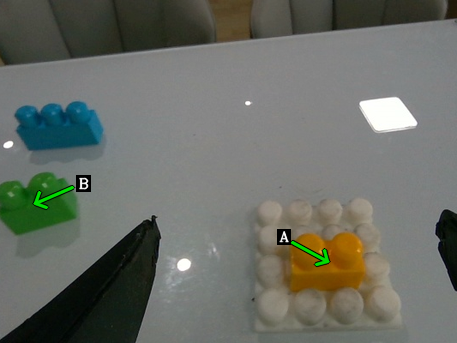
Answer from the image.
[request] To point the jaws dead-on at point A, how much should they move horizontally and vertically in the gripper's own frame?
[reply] right 5.0 centimeters / down 16.4 centimeters
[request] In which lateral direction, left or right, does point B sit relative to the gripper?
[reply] left
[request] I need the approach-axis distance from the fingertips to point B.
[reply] ~19.8 centimeters
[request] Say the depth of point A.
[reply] ~29.0 centimeters
